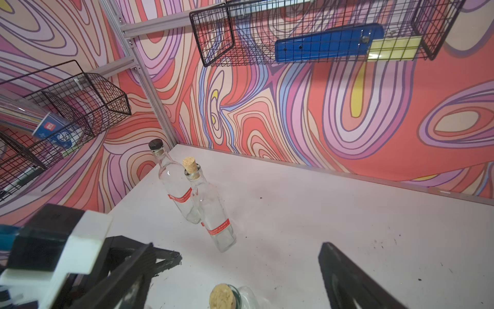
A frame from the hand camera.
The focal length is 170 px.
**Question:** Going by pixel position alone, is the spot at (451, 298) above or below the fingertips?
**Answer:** In the picture, the spot at (451, 298) is below the fingertips.

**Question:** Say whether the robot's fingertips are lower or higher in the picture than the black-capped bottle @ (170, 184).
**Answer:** In the picture, the robot's fingertips appear lower than the black-capped bottle @ (170, 184).

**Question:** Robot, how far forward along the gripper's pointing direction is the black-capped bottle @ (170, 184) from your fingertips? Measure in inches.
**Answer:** Around 11.4 in to go.

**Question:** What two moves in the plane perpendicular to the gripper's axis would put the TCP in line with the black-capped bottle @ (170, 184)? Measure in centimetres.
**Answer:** Go 17.1 cm left and 16.6 cm down.

